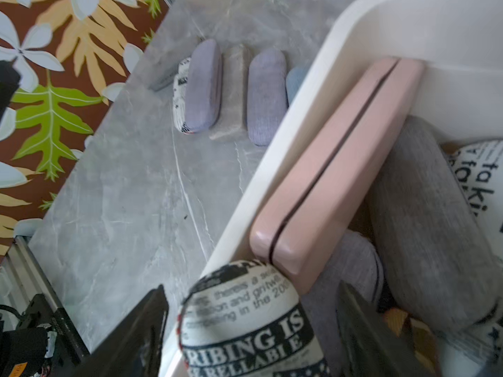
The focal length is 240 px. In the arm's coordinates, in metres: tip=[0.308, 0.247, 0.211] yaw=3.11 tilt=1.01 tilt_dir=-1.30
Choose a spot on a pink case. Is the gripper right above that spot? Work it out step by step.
Pink case: pixel (302, 221)
Spot straight below the gripper: (246, 302)
Error right in the picture ≈ 0.023 m
Error up in the picture ≈ 0.034 m
Picture right, in the arm's axes = (cos(yaw), sin(yaw)) = (cos(3.11), sin(3.11)) = (-1.000, 0.032)
Picture up, in the arm's axes = (-sin(yaw), cos(yaw)) = (-0.032, -1.000)
Move = error right * picture right + error up * picture up = 0.023 * (-1.000, 0.032) + 0.034 * (-0.032, -1.000) = (-0.024, -0.033) m
Target = tip + move = (0.308, 0.247) + (-0.024, -0.033) = (0.284, 0.214) m
Distance to move = sqrt((-0.024)^2 + (-0.033)^2) = 0.041 m
Lined up (within 0.02 m)? 0.041 >= 0.02, so no
